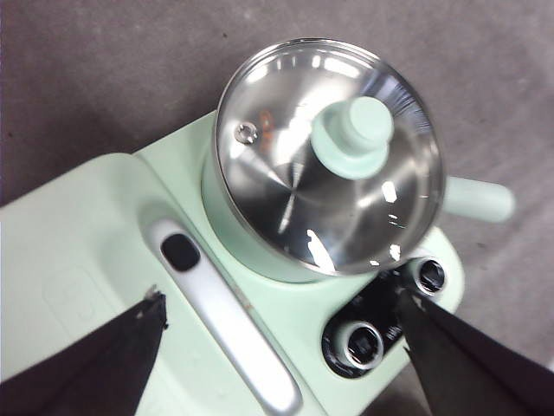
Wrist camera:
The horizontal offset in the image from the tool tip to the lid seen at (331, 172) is 0.027 meters right.
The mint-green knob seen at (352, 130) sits 0.118 meters from the gripper's fingertips.
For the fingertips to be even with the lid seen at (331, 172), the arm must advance 0.118 meters.
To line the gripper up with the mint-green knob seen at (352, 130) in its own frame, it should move 0.036 meters right and 0.036 meters up.
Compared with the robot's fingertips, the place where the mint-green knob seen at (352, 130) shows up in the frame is higher.
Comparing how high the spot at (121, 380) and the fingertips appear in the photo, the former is lower.
